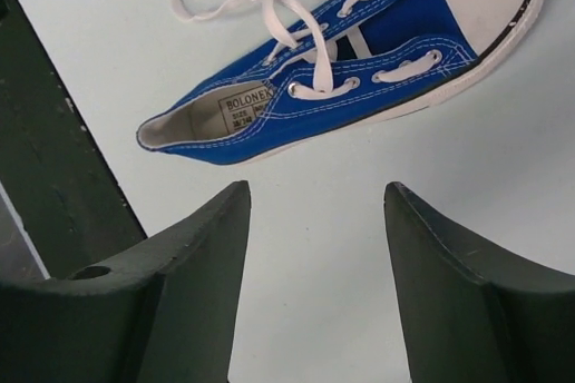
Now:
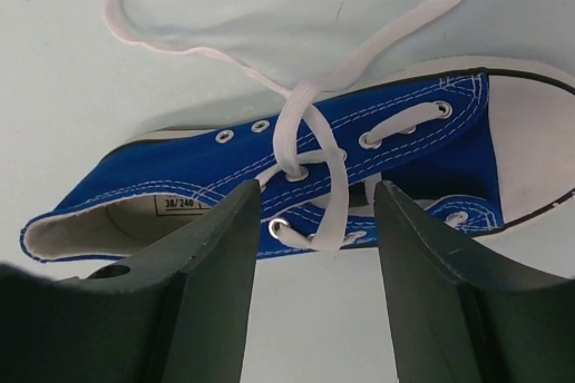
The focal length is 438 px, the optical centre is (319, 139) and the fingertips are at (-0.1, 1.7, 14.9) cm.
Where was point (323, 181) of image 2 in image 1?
[311, 41]
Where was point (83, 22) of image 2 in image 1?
[160, 20]
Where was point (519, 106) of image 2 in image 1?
out of view
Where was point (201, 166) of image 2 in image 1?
[238, 67]
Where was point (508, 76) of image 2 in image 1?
out of view
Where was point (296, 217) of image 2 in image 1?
[303, 77]
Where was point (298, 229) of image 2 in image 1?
[306, 84]
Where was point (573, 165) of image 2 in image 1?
out of view
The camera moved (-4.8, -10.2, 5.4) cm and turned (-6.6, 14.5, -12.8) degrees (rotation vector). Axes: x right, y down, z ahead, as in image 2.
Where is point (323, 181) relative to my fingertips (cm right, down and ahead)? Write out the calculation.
In image 1: (311, 41)
Lens distortion: small
Without the rotation = (311, 41) rotated by (6.6, -14.5, 12.8) degrees = (226, -30)
Disparity in y = -30 − 181 = -211 px
Pixels from centre = -30 − 139 = -169 px
Depth = (focal length × move down − pixels from centre × move ahead) / disparity = (438 × (-10.2) − (-169) × 5.4) / (-211) = (-4467.6 − (-912.6)) / (-211) = -3555 / (-211) = 16.8 cm
Right of the camera = (x − centre x) × depth / focal length = (323 − 319) × 16.8 / 438 = 0.2 cm
Down from the camera = (y − centre y) × depth / focal length = (181 − 139) × 16.8 / 438 = 1.6 cm
From the fingertips = (right, down, depth) − fingertips = (0.2, 1.6, 16.8) − (-0.1, 1.7, 14.9) = (0.3, -0.1, 1.9) cm
If I closed now, would that point be between the fingertips? maybe
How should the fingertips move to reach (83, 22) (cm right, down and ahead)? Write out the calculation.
In image 1: (160, 20)
Lens distortion: small
Without the rotation = (160, 20) rotated by (6.6, -14.5, 12.8) degrees = (52, -109)
Disparity in y = -109 − 22 = -131 px
Pixels from centre = -109 − 139 = -248 px
Depth = (focal length × move down − pixels from centre × move ahead) / disparity = (438 × (-10.2) − (-248) × 5.4) / (-131) = (-4467.6 − (-1339.2)) / (-131) = -3128.4 / (-131) = 23.9 cm
Right of the camera ≈ -13.1 cm
Down from the camera ≈ -6.5 cm
From the fingertips = (right, down, depth) − fingertips = (-13.1, -6.5, 23.9) − (-0.1, 1.7, 14.9) = (-13.0, -8.2, 9.0) cm
If I closed now, would that point be between the fingertips? no
